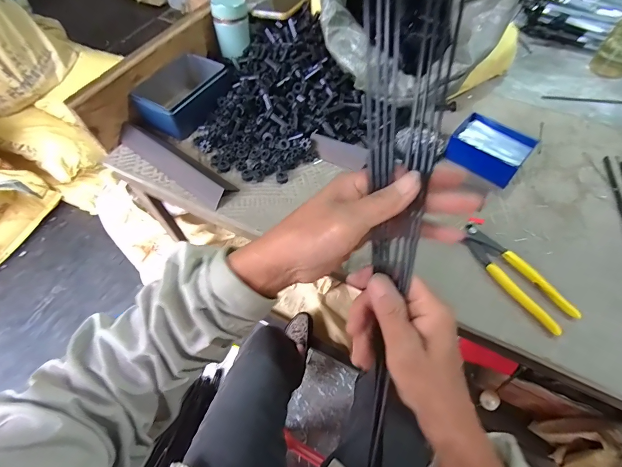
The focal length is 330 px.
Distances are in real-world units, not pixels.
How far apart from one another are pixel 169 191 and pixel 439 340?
1.511 feet

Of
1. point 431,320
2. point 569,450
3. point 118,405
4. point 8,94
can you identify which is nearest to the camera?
point 431,320

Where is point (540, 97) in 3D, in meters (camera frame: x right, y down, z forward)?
(0.455, -0.269, 0.646)

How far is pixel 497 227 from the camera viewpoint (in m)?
0.472

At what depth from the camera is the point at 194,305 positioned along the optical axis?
23.5 cm

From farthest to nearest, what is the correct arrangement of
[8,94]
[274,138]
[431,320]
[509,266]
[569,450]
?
[8,94]
[569,450]
[274,138]
[509,266]
[431,320]

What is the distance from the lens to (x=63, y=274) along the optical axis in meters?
1.417

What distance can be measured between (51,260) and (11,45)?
0.875 metres

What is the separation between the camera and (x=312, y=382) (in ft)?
3.630

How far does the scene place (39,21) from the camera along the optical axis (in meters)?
1.926

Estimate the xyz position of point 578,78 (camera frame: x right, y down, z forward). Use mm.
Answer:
(554, -321, 675)

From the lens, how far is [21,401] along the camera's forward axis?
23.6 cm

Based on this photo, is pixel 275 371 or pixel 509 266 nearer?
pixel 509 266

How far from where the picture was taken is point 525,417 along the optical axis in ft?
3.323

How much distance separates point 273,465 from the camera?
525 millimetres

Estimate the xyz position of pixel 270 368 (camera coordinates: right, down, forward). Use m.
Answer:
(-0.071, 0.237, 0.588)

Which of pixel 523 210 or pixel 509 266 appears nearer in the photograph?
pixel 509 266

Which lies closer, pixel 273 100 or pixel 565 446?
pixel 273 100

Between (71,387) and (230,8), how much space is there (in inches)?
25.68

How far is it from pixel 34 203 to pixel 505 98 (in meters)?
1.803

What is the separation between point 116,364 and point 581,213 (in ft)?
1.967

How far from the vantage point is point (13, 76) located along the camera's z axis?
1389mm

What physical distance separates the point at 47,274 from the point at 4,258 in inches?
8.98
